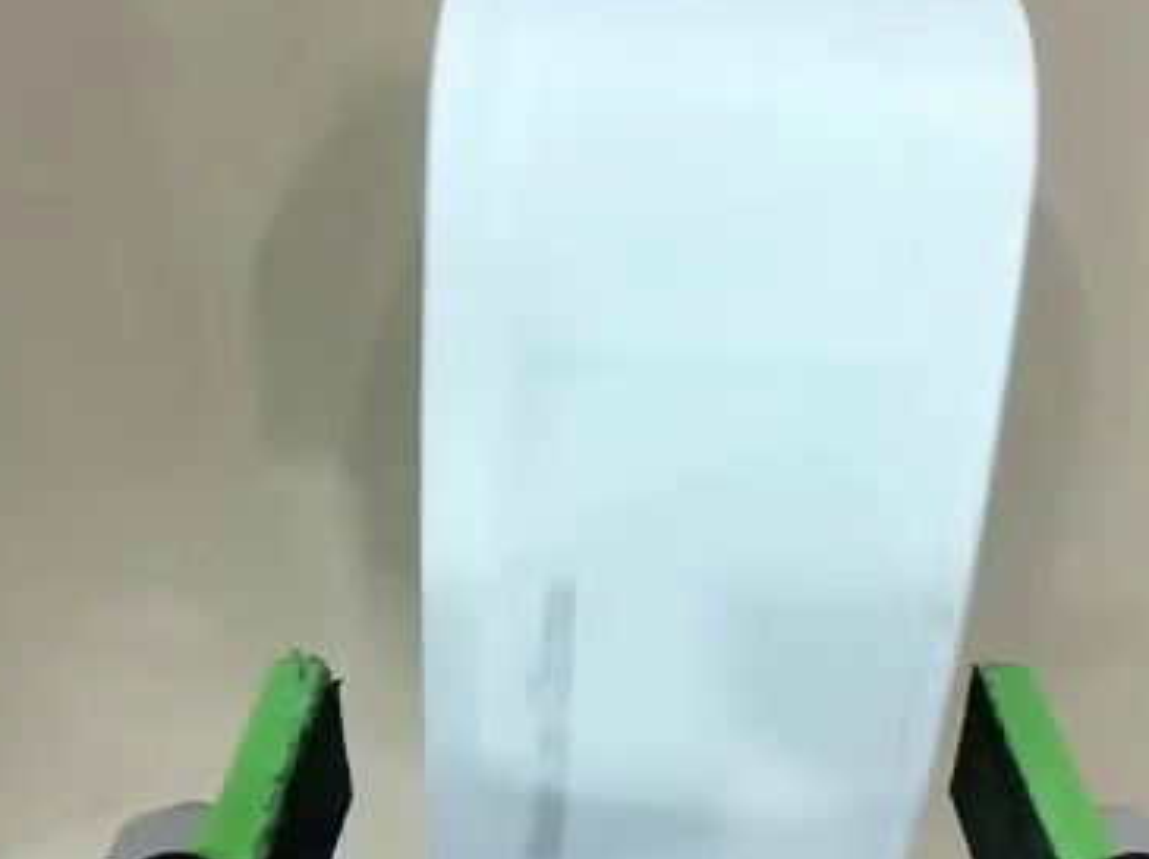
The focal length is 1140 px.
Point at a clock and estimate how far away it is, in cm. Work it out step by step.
Position in the image: (706, 470)
Edges: (421, 498), (984, 517)
Span in pixels = √((984 − 421)² + (517 − 498)²) = 563 px
Physical span ≈ 4.4 cm
Depth = focal length × physical span / span in pixels = 1140 × 4.4 / 563 = 8.9 cm
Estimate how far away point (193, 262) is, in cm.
15.8
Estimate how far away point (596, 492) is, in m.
0.086
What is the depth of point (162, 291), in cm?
15.9
